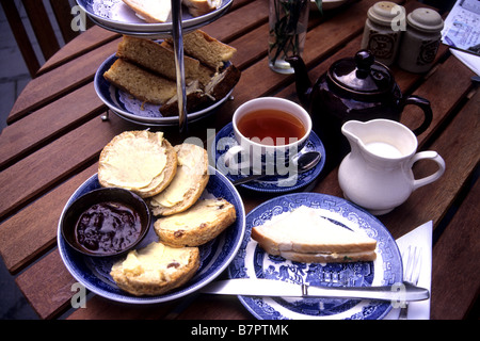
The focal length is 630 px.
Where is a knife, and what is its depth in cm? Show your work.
Location: (314, 291)
Edges: (201, 289), (429, 295)
Apparent span = √((429 - 201)² + (295 - 289)²) = 228 px
Real span ≈ 22.1 cm
Depth = focal length · real span / apparent span = 630 · 22.1 / 228 = 61.1 cm
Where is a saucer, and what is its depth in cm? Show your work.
Location: (269, 180)
Edges: (211, 155), (319, 174)
Apparent span = √((319 - 211)² + (174 - 155)²) = 110 px
Real span ≈ 12.5 cm
Depth = focal length · real span / apparent span = 630 · 12.5 / 110 = 71.6 cm
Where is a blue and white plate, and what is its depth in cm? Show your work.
Location: (209, 250)
Edges: (70, 272), (243, 229)
Apparent span = √((243 - 70)² + (272 - 229)²) = 178 px
Real span ≈ 17.6 cm
Depth = focal length · real span / apparent span = 630 · 17.6 / 178 = 62.3 cm
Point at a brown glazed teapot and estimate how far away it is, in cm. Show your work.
Location: (352, 98)
Edges: (299, 98), (429, 102)
Apparent span = √((429 - 299)² + (102 - 98)²) = 130 px
Real span ≈ 14.8 cm
Depth = focal length · real span / apparent span = 630 · 14.8 / 130 = 71.7 cm
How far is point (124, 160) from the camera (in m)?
0.68
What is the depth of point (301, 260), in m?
0.64
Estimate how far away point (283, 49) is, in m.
0.87
